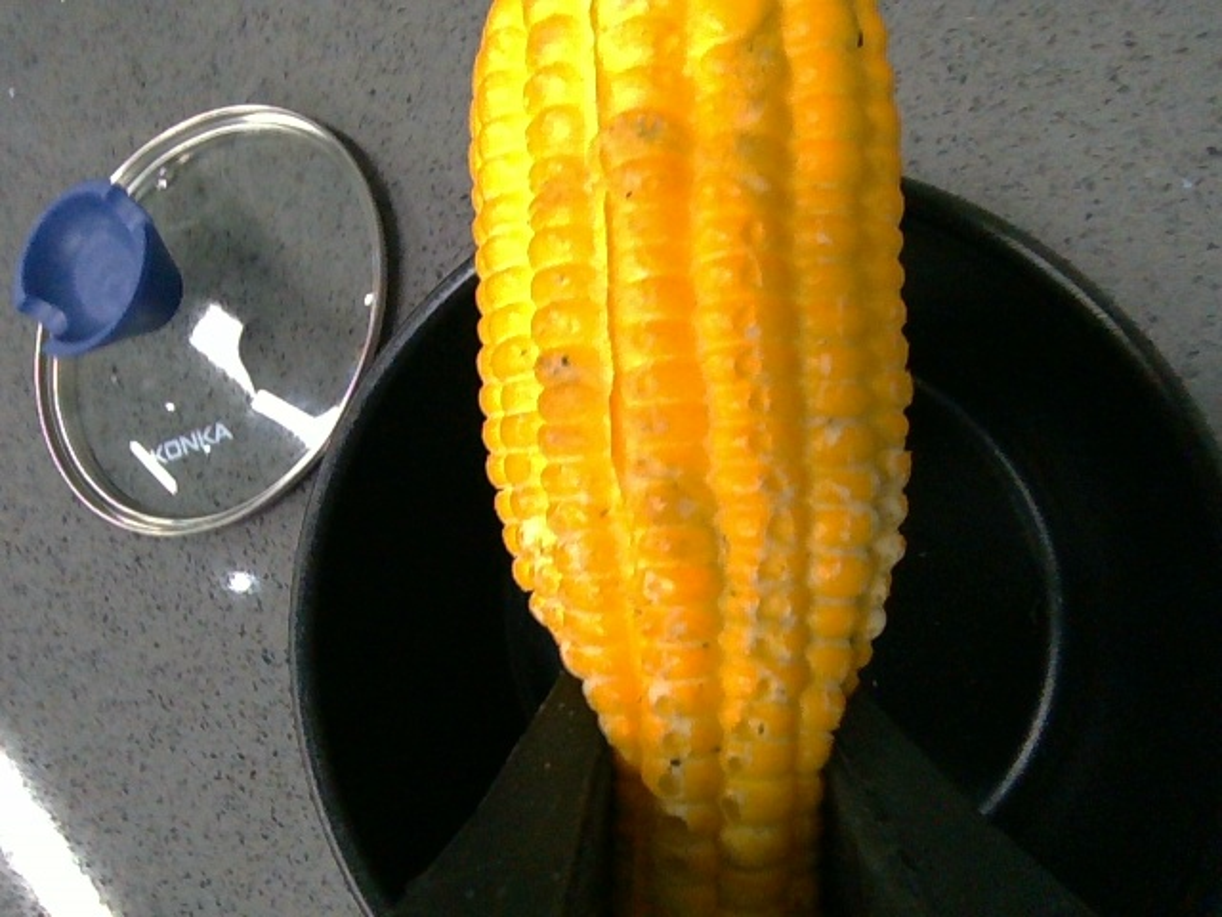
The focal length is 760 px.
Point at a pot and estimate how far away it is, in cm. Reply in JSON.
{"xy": [1032, 575], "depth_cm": 18.7}
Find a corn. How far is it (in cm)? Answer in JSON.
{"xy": [692, 423], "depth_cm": 7.2}
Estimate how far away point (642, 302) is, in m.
0.07
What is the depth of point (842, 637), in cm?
7.4
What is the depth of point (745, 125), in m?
0.07
